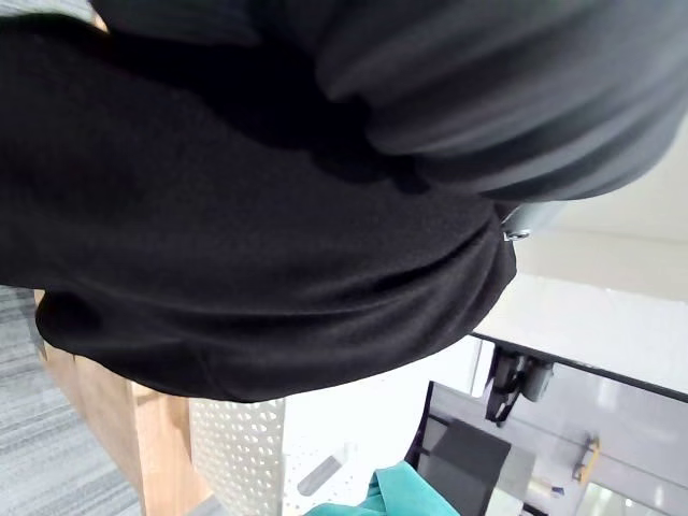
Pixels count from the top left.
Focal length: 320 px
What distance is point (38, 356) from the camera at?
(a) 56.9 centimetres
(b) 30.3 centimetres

(a) 56.9 centimetres

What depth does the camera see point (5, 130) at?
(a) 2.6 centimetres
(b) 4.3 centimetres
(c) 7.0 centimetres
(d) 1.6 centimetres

(c) 7.0 centimetres

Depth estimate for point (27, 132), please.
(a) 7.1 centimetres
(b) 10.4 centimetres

(a) 7.1 centimetres

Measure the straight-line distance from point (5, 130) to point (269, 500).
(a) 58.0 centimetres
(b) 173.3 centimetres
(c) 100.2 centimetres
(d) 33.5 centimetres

(d) 33.5 centimetres

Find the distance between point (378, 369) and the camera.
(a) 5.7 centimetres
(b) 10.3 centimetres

(b) 10.3 centimetres

